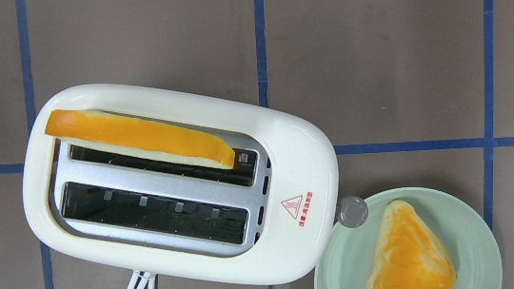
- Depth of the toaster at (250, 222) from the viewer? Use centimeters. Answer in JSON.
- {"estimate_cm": 31.4}
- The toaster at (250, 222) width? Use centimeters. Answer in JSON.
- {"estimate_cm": 12.9}
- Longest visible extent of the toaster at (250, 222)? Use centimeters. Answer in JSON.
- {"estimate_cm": 21.9}
